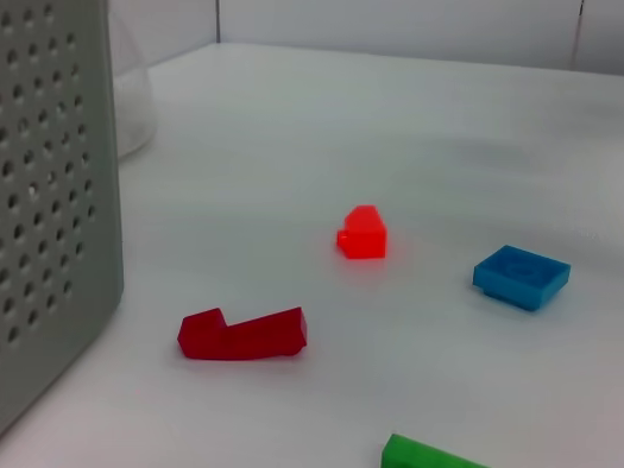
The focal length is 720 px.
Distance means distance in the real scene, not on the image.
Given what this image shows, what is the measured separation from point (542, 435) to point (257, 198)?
0.23m

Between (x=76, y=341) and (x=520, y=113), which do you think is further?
(x=520, y=113)

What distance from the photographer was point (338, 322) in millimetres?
308

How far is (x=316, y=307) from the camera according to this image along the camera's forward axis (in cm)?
31.8

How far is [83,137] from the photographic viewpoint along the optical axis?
9.74 inches

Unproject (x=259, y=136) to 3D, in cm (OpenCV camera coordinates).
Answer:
(-3.9, -7.3, 53.3)

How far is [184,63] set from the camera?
2.436ft

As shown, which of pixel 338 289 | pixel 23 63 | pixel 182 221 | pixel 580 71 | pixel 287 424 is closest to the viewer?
pixel 23 63

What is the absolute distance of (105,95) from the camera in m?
0.26

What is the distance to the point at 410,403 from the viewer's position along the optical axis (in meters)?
0.26

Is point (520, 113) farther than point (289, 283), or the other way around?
point (520, 113)

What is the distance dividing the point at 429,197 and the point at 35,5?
0.27 meters

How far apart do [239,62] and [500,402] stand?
563 mm

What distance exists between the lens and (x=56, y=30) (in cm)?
22.4

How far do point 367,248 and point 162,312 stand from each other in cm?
10.7

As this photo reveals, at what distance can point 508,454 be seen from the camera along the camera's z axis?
9.44 inches

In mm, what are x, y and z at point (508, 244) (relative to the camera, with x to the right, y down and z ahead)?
(101, 5, 379)

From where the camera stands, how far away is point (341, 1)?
2.596 ft

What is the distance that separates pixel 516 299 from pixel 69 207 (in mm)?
191

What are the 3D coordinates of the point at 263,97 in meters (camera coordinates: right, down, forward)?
(-0.042, -0.119, 0.628)

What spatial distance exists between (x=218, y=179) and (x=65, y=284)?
0.695ft

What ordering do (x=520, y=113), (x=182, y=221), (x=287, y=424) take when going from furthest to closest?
1. (x=520, y=113)
2. (x=182, y=221)
3. (x=287, y=424)

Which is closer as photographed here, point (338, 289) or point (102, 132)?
point (102, 132)
